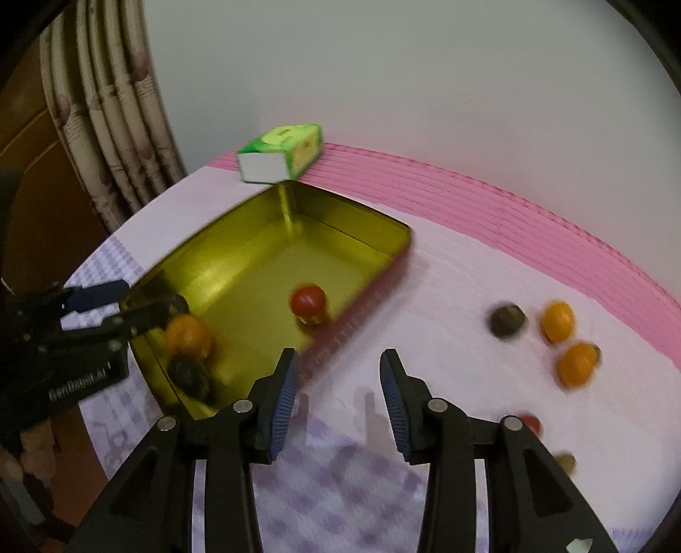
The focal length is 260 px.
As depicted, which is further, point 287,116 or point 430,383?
point 287,116

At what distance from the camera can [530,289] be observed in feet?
0.73

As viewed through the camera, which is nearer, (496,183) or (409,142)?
(496,183)

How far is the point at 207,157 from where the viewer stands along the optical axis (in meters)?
0.74

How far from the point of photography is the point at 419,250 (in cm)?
26.7

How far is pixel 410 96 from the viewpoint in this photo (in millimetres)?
321

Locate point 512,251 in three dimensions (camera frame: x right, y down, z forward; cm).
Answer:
(20.5, -4.5, 25.9)

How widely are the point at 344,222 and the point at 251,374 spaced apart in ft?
0.58

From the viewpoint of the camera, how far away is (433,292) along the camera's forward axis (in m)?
0.23

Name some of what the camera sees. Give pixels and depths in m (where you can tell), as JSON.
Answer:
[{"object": "dark fruit", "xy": [507, 319], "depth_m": 0.185}, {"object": "red tomato", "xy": [307, 298], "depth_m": 0.202}, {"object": "small red fruit", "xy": [530, 423]}, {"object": "gold metal tray", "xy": [349, 221], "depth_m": 0.267}, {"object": "green tissue box", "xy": [281, 151], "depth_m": 0.332}]

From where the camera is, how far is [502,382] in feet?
0.56

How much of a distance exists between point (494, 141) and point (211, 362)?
45.4 cm

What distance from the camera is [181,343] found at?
0.18 meters

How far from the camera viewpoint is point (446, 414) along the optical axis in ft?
0.23

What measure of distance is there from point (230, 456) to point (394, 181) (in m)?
0.38

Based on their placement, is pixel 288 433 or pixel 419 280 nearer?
pixel 288 433

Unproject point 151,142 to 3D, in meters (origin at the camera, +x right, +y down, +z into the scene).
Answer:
(-0.745, -0.583, 0.719)

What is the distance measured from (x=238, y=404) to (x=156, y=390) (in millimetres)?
120
